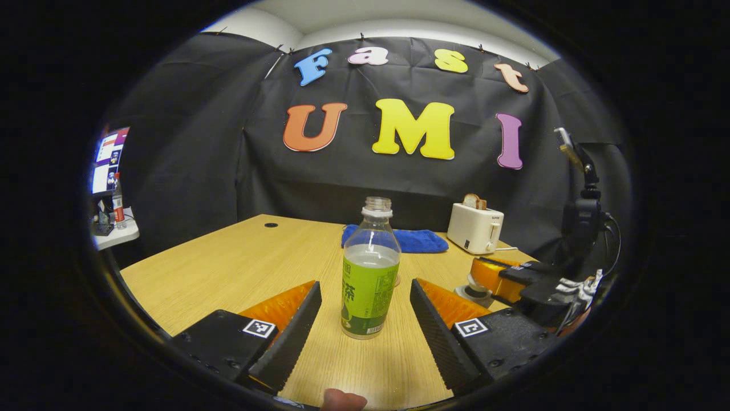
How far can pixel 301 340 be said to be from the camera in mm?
82

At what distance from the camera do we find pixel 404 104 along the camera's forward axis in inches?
25.06

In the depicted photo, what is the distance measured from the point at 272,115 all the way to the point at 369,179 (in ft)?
2.070

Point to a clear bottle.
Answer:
(370,274)

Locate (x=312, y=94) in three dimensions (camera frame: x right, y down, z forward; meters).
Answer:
(-0.257, -0.644, 0.705)

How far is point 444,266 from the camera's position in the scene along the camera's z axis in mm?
407

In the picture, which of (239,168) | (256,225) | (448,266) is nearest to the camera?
(448,266)

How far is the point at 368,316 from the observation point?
0.534 feet

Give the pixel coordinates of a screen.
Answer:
[108, 162]

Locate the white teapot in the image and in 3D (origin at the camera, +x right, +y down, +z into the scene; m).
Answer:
(473,292), at (0.149, 0.129, 0.194)

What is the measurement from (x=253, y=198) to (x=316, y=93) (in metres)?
0.666

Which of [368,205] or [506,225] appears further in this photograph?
[506,225]

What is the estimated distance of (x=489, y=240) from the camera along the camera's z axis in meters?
0.461

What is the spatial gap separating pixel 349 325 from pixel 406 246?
37.1 cm

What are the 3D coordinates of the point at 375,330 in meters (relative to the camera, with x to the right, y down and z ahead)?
(0.013, 0.165, 0.175)

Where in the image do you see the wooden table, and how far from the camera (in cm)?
(239, 268), 29.6 cm

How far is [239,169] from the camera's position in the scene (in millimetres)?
713

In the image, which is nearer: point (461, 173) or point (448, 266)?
point (448, 266)

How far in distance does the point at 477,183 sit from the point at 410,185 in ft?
0.979

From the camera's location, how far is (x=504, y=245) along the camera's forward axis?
1.848ft

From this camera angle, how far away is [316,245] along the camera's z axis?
1.626 feet
